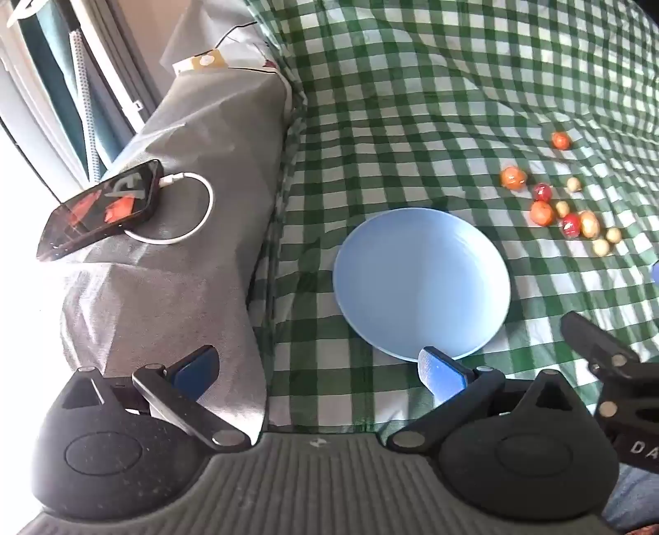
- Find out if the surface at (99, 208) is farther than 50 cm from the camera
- No.
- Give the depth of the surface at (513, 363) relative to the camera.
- It's about 26.8 cm away.
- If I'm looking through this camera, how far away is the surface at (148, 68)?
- 68.2 cm, roughly.
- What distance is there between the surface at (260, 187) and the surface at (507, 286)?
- About 30.4 cm apart.
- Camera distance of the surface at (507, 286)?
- Roughly 28.9 cm.
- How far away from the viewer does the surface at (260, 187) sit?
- About 34.9 cm from the camera.
